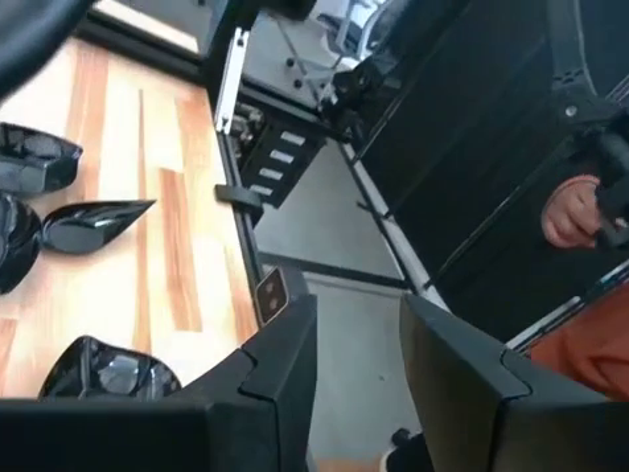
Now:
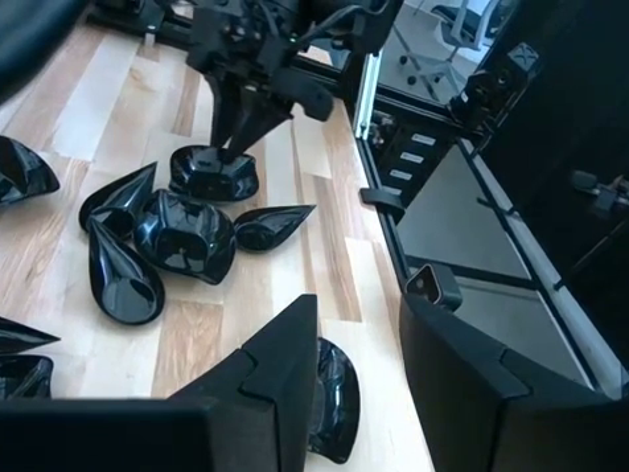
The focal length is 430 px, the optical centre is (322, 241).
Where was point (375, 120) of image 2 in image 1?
[244, 115]
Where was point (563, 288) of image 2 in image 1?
[431, 288]
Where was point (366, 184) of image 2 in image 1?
[223, 180]
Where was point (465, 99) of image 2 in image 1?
[335, 101]
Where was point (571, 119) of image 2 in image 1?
[439, 132]
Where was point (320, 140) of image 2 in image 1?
[174, 130]
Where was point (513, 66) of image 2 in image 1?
[373, 69]
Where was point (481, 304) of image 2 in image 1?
[353, 304]
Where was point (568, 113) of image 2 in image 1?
[437, 126]
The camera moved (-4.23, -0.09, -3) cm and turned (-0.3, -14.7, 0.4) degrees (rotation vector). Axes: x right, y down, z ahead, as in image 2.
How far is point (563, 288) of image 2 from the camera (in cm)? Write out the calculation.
Match in image 1: (431, 288)
Lens distortion: small
With the camera's turn undone = (431, 288) rotated by (0.3, 14.7, -0.4) degrees = (560, 289)
Parallax in x = 560 - 563 = -3 px, too small to triangulate
Depth by eye ~ 208.0 cm
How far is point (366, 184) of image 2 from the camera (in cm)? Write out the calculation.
Match in image 1: (223, 180)
Lens distortion: small
With the camera's turn undone = (223, 180) rotated by (0.3, 14.7, -0.4) degrees = (335, 180)
Parallax in x = 335 - 366 = -31 px
Pixels from centre = 335 - 322 = 13 px
Depth = (focal length * move right - pixels from centre * move ahead) / parallax = (430 * (-4.23) - 13 * (-3)) / (-31) = (-1818.9 - (-39)) / (-31) = -1779.9 / (-31) = 57.4 cm
